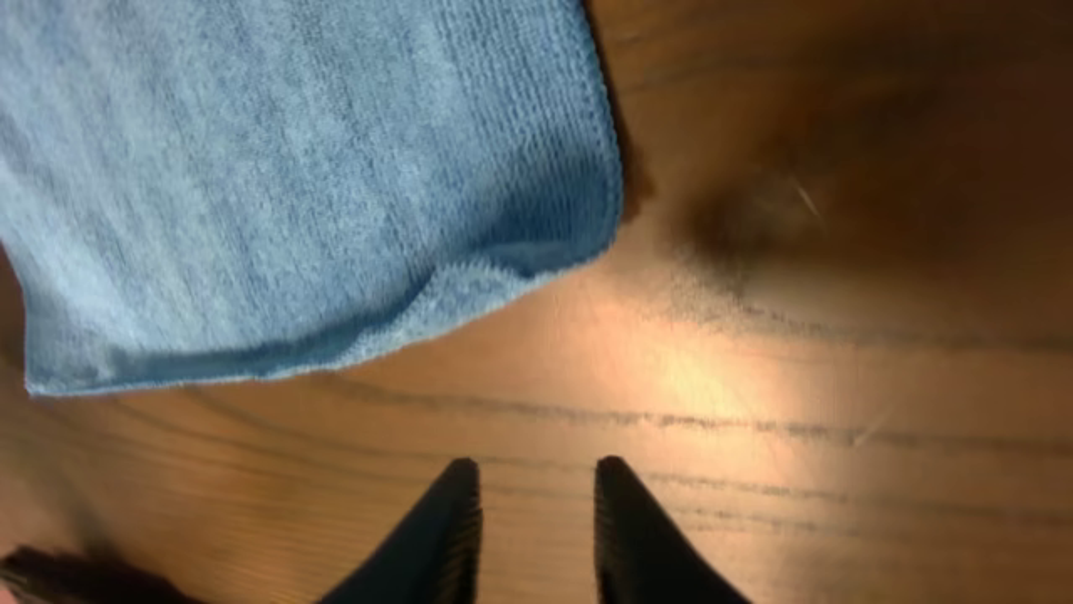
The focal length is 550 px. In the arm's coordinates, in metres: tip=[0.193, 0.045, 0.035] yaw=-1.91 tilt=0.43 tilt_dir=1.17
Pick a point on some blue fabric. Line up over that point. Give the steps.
Blue fabric: pixel (307, 173)
Going straight down, the gripper lands at: (616, 366)
Offset right in the picture ≈ -0.090 m
Offset up in the picture ≈ 0.042 m
Picture right, in the arm's axes = (cos(yaw), sin(yaw)) = (cos(-1.91), sin(-1.91)) = (-0.333, -0.943)
Picture up, in the arm's axes = (-sin(yaw), cos(yaw)) = (0.943, -0.333)
Move = offset right × picture right + offset up × picture up = -0.090 × (-0.333, -0.943) + 0.042 × (0.943, -0.333) = (0.070, 0.071) m
New position = tip + move = (0.193, 0.045) + (0.070, 0.071) = (0.263, 0.116) m
Distance to move = √(0.070² + 0.071²) = 0.100 m
Lined up to begin with (within 0.02 m)? 0.100 ≥ 0.02, so no
